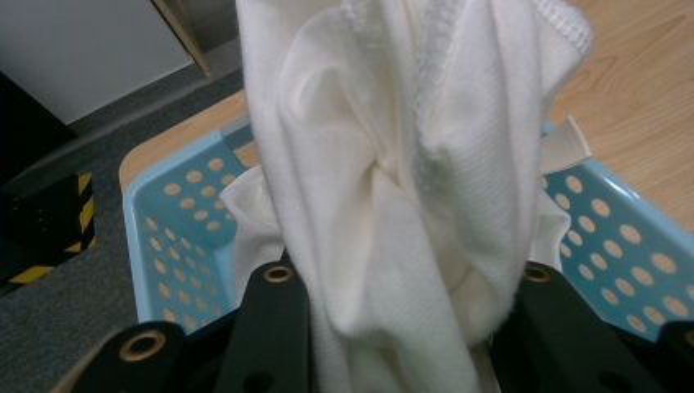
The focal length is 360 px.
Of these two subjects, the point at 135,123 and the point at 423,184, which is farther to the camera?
the point at 135,123

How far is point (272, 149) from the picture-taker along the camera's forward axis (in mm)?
78

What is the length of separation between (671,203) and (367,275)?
248mm

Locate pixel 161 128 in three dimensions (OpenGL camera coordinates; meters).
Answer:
(-0.673, 0.247, -1.279)

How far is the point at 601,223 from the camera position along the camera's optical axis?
16.0cm

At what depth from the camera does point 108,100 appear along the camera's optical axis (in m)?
1.307

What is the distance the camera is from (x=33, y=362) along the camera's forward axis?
36.71 inches

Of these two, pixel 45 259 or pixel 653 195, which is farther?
pixel 45 259

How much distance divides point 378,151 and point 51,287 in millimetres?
1317

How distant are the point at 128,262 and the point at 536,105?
1191mm

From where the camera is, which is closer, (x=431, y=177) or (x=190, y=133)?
(x=431, y=177)

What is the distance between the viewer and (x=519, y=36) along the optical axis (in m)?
0.063

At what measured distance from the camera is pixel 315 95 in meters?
0.076

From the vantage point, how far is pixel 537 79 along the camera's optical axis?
6.4 centimetres

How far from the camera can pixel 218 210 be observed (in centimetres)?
24.2

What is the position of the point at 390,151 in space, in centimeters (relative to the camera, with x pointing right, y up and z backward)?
(0.9, 0.9, -7.4)

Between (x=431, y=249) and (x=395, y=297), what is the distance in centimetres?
1.1

